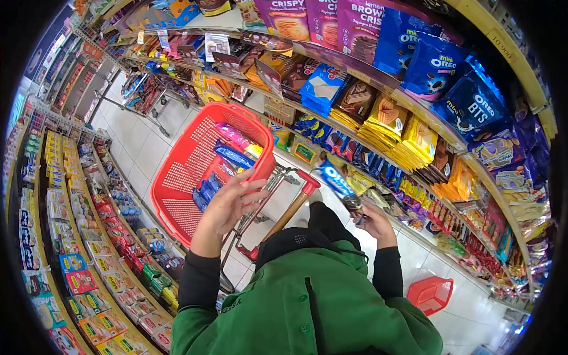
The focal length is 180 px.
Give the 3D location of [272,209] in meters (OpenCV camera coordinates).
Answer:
(-0.073, 0.196, 1.128)

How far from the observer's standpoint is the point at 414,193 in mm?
640

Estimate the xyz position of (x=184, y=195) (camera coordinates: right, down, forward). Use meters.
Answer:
(-0.362, 0.064, 0.591)

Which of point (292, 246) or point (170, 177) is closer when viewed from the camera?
point (292, 246)

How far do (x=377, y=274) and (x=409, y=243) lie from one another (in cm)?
91.6

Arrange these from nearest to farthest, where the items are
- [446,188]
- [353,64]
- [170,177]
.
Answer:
[353,64] → [446,188] → [170,177]

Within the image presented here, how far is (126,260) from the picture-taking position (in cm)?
66.8

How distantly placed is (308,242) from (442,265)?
4.434ft

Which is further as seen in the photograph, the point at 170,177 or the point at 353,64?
the point at 170,177

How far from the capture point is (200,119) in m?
0.505

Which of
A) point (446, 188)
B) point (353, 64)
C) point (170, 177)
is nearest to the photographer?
point (353, 64)

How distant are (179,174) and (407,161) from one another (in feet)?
2.308

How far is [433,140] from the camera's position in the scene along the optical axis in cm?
32.0

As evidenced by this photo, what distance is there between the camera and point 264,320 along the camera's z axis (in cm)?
17.3

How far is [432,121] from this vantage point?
0.868ft

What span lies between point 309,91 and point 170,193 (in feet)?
1.759

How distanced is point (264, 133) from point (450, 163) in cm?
51.8

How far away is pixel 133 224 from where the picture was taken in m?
1.057

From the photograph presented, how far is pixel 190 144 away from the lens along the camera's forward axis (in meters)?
0.534

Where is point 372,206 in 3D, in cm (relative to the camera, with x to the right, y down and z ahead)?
(22.2, 7.4, 41.8)

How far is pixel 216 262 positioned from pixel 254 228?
78.2 centimetres

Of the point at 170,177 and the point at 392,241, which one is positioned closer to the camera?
the point at 392,241

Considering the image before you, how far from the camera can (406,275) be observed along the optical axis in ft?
3.190
